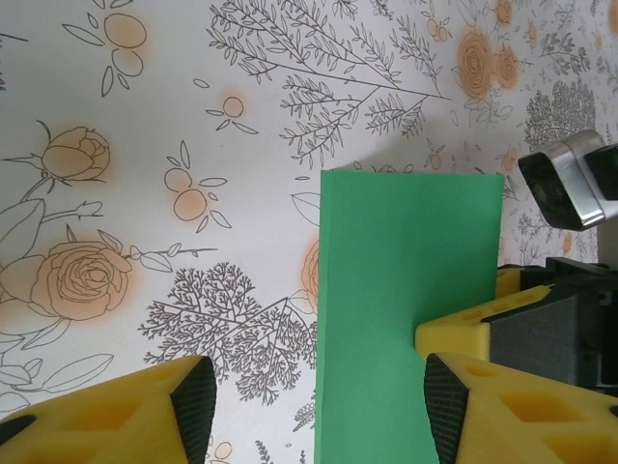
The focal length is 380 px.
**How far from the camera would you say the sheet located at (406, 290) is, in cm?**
18.0 centimetres.

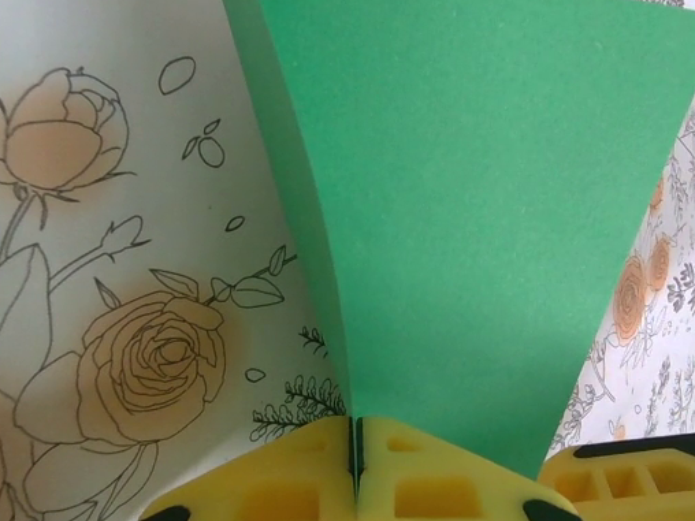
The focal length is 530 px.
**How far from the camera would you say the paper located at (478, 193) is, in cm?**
9.2 centimetres.

